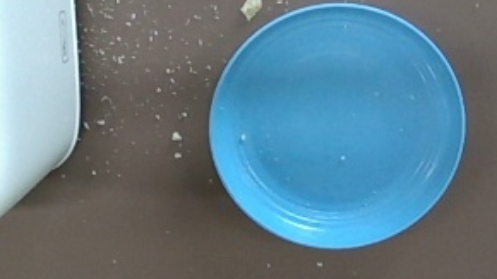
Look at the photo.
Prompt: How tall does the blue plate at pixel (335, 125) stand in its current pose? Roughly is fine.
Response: Its top is 20 mm up.

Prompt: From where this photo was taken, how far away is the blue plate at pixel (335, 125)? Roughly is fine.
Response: The depth is 534 mm.

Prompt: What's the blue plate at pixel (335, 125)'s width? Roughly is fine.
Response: 198 mm wide.

